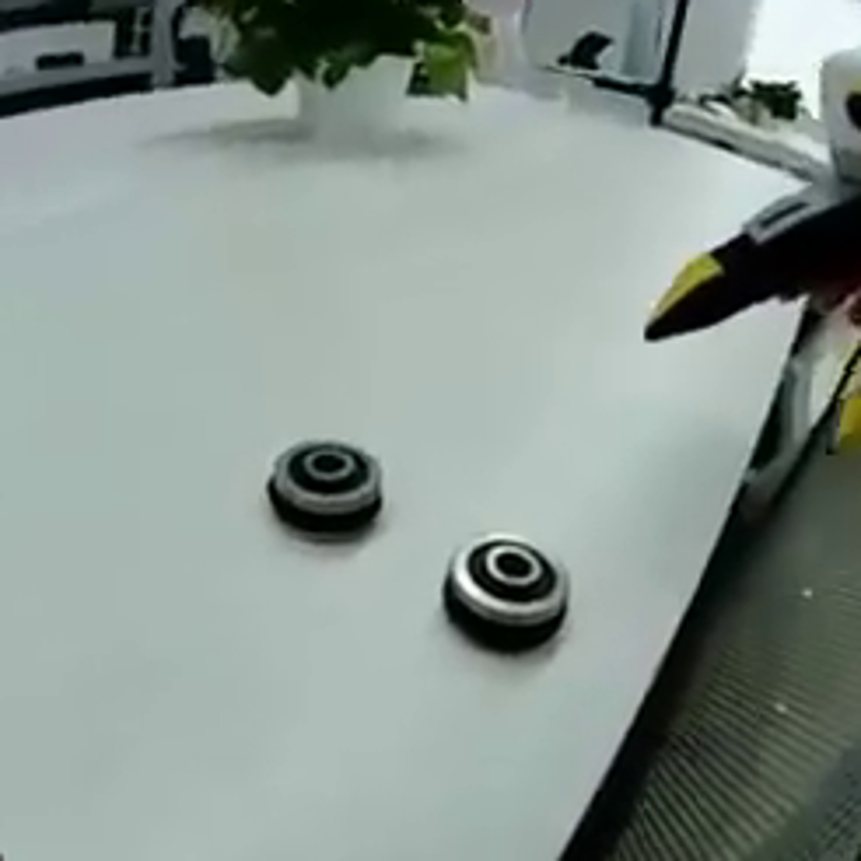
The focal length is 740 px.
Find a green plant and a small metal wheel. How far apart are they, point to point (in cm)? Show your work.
Green plant: at (316, 5), depth ≈ 70.5 cm
Small metal wheel: at (502, 582), depth ≈ 25.0 cm
Difference in the image plane ≈ 65.6 cm
Depth difference = 70.5 - 25.0 = 45.5 cm
Total distance = sqrt(difference in the image plane^2 + depth difference^2) = sqrt(65.6^2 + 45.5^2) = 79.8 cm
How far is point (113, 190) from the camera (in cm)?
60.1
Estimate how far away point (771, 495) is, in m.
0.344
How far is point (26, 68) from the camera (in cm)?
181.4
